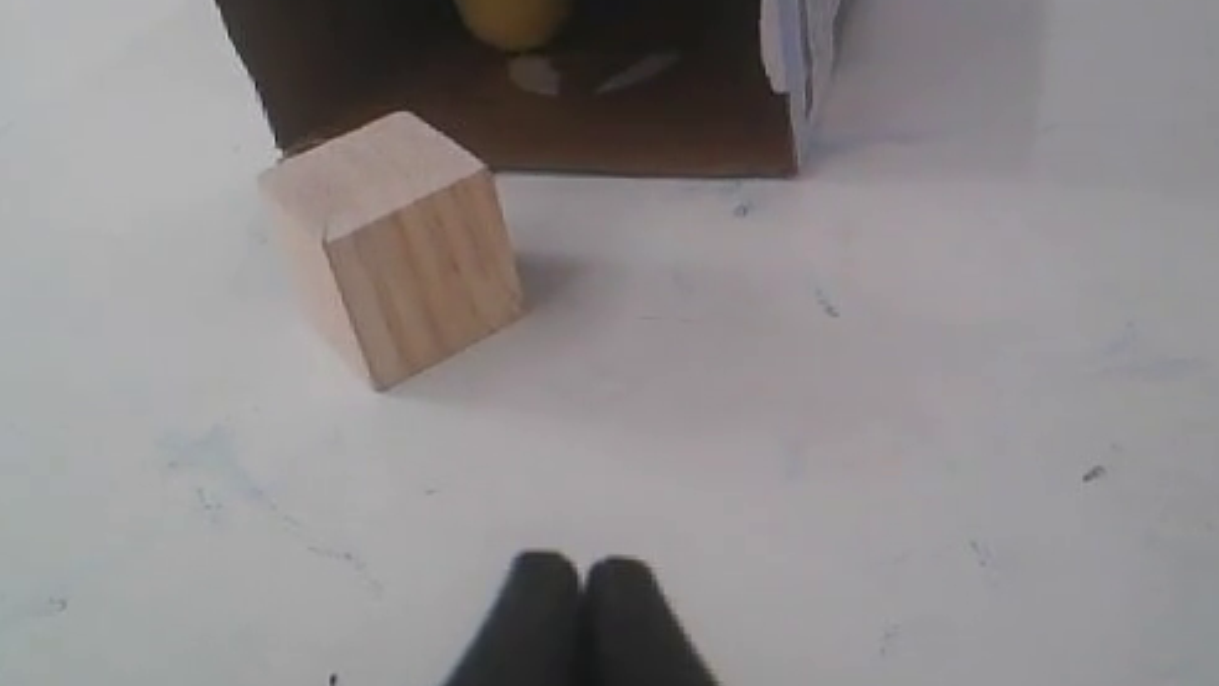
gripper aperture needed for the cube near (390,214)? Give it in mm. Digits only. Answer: 78
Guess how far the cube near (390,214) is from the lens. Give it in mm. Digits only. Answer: 375
